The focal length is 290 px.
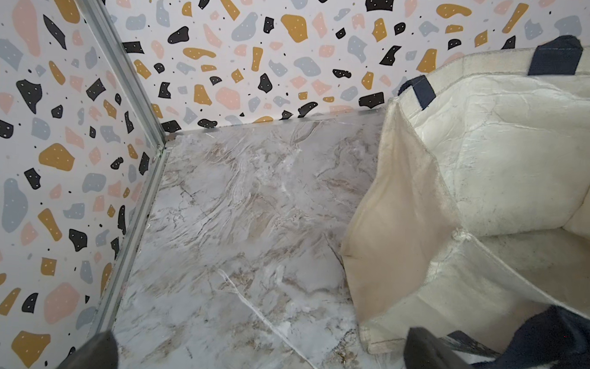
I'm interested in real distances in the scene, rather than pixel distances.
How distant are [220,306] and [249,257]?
8.0 cm

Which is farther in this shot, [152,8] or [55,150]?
[152,8]

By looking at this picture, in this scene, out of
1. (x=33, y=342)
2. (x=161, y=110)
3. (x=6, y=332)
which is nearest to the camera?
(x=6, y=332)

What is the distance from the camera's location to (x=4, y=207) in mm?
330

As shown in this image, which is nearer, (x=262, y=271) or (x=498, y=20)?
(x=262, y=271)

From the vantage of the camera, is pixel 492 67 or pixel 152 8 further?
pixel 152 8

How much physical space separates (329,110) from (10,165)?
59.9cm

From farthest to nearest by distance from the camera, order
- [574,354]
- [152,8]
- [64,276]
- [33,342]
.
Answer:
[152,8], [64,276], [33,342], [574,354]

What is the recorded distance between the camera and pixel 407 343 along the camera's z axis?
9.5 cm

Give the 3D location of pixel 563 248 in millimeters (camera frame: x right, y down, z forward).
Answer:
(366, 81, 447)

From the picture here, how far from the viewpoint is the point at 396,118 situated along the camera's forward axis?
29.4 centimetres

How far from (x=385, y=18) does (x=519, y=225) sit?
0.40 meters

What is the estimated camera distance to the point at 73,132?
451 mm

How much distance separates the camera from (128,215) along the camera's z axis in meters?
0.58

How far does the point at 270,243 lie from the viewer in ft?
1.57

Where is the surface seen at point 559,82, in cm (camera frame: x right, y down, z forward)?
(28.2, -10.3, 34.9)

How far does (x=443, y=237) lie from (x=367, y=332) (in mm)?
202

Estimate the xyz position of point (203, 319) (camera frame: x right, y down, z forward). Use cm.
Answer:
(-13.4, 18.1, 40.7)

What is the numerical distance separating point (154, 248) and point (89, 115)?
10.05 inches

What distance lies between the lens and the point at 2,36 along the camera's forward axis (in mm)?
342

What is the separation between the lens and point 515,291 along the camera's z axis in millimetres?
201

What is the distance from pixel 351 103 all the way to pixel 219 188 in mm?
365

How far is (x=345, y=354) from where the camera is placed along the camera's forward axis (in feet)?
1.23
